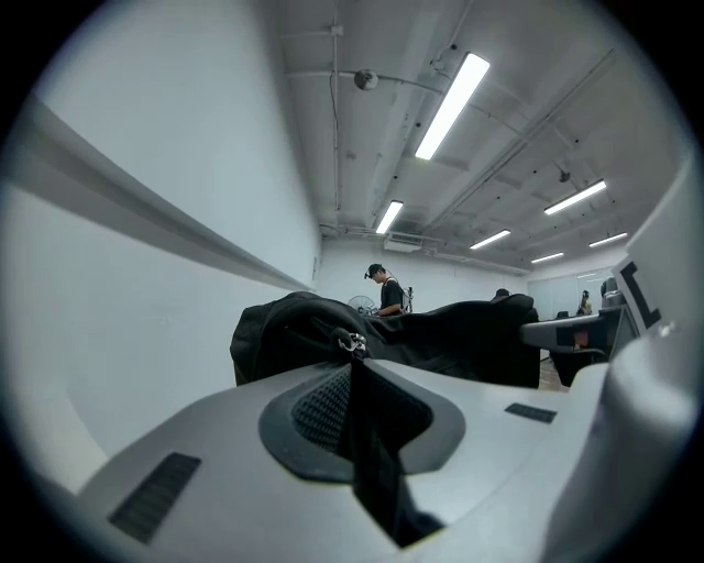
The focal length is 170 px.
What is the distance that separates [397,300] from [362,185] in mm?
2074

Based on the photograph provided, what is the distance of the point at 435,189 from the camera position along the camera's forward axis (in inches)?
103.26

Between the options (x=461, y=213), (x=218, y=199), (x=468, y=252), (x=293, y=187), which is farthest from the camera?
(x=468, y=252)

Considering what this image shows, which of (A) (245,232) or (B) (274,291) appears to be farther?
(B) (274,291)

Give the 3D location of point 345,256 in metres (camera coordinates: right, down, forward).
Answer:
(-0.135, -0.606, 4.262)

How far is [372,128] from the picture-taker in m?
1.60

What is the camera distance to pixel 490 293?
441.0 cm

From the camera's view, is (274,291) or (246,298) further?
(274,291)

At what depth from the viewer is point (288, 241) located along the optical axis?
6.091 feet

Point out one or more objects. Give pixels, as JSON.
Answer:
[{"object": "black strap", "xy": [372, 463]}]

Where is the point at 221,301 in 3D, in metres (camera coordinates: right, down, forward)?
(-0.879, 0.148, 0.955)

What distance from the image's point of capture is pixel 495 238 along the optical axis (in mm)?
2794

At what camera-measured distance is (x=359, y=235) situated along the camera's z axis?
4.40 m

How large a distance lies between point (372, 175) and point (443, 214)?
72.72 inches

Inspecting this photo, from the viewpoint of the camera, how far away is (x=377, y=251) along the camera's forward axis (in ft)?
14.32

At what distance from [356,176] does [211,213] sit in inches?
94.62

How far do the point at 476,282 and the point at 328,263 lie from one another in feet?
14.81

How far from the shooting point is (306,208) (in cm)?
243.7
